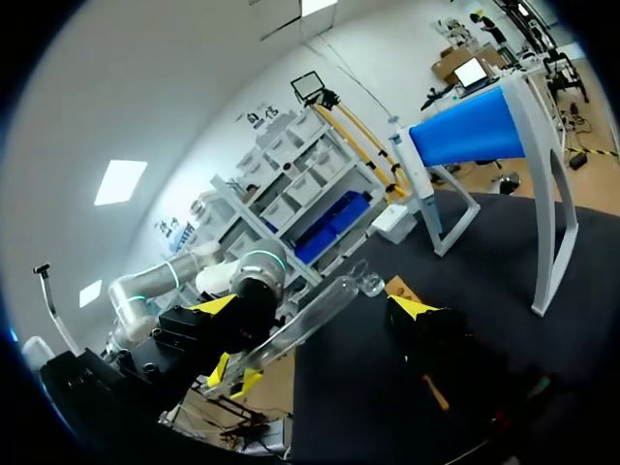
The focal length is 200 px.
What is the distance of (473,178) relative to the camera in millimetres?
1649

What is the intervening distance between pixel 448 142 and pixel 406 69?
305.9 cm

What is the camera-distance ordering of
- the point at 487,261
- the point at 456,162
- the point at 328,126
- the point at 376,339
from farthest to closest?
the point at 328,126, the point at 376,339, the point at 487,261, the point at 456,162

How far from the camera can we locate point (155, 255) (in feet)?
8.22

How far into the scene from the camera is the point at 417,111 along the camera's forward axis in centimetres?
220.1

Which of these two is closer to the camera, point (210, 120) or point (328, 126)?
point (328, 126)

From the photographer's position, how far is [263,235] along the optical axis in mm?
1947

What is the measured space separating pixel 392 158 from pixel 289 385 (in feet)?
8.94

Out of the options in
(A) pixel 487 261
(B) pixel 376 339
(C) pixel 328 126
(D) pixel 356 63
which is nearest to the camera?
(A) pixel 487 261

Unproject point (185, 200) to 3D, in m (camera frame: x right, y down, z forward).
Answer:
(-1.746, -0.354, 2.373)

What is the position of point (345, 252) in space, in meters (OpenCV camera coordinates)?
(0.328, 0.275, 2.119)

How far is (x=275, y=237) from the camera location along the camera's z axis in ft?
6.38

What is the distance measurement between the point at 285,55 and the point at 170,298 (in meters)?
3.58

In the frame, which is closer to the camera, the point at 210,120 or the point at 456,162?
the point at 456,162

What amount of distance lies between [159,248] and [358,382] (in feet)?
10.84

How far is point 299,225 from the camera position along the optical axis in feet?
8.15

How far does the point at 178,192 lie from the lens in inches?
92.60

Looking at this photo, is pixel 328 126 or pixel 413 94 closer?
pixel 328 126

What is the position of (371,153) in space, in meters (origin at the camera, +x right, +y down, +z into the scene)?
(0.683, -0.862, 2.261)

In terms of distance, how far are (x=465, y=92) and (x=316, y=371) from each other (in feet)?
7.67

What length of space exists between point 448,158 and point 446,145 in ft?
0.06

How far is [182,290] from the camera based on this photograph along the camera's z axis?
2153mm

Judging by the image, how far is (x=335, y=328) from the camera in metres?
0.50
